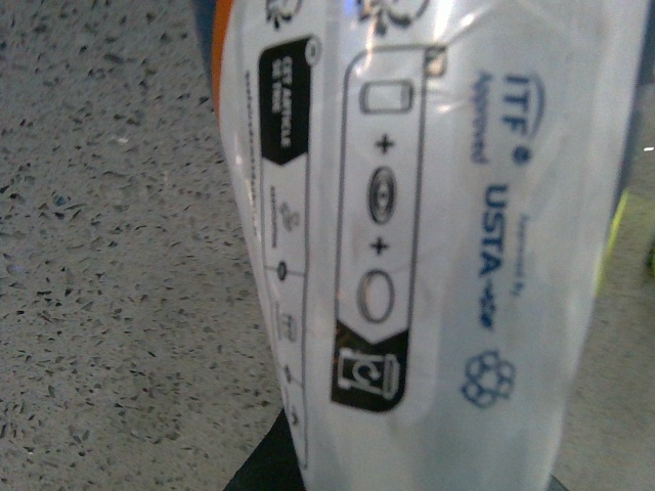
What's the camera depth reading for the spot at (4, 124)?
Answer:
I'd say 10.1 cm.
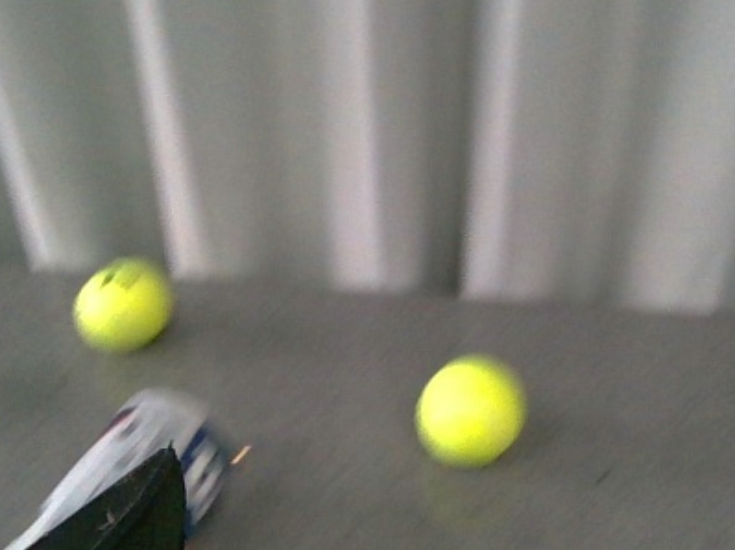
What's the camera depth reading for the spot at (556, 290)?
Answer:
I'd say 70.9 cm.
